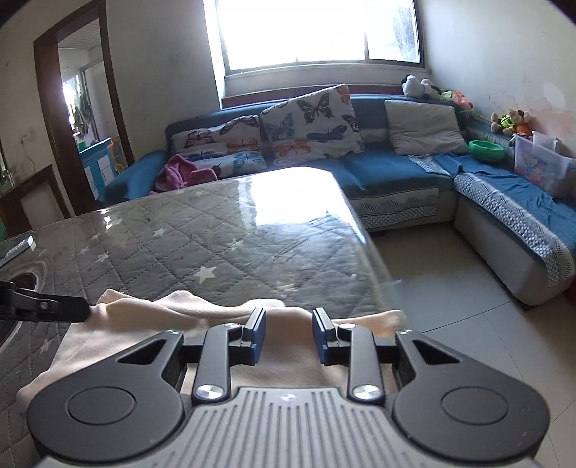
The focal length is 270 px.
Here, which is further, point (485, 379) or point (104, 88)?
point (104, 88)

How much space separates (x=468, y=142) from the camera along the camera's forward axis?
1.539 meters

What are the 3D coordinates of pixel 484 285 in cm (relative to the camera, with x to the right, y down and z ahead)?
(92.3, 16.8, 100.2)

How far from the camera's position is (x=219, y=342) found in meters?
0.082

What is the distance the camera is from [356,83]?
6.890 feet

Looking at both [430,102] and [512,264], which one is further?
[430,102]

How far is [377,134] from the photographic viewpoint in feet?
5.514

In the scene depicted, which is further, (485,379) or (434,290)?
(434,290)

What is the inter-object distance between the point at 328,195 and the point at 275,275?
0.181 m

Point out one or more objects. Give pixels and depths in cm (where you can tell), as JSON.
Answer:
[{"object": "cream fabric", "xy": [223, 317]}, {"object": "pink cloth", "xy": [180, 173], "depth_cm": 139.2}]

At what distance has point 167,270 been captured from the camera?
0.919 feet

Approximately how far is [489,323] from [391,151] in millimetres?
1234

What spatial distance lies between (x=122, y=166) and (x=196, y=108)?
2.564 m

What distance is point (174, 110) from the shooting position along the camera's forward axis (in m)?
1.639

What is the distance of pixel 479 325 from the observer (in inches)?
33.22

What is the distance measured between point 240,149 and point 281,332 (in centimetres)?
161.4

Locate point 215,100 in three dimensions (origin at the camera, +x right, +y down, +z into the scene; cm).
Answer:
(-52.7, -107.7, 166.2)

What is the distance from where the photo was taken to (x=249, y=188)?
0.445 m
